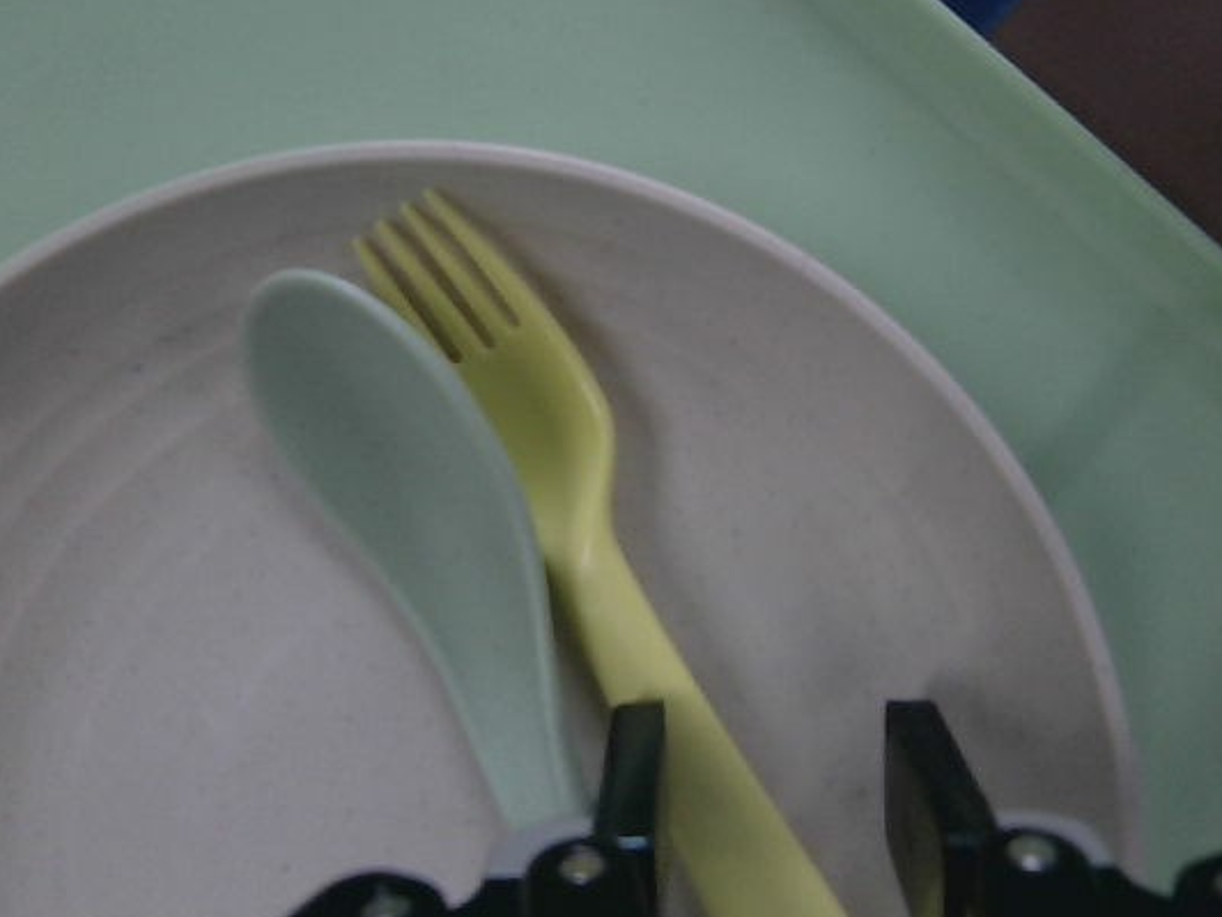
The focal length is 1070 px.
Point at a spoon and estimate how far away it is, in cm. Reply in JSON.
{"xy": [366, 410], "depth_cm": 17.2}
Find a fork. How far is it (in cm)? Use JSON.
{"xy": [432, 267], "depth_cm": 17.3}
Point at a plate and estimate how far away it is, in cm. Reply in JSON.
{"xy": [210, 727], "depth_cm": 17.3}
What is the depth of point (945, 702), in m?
0.172
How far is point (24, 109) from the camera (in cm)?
18.3
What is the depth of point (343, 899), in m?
0.105
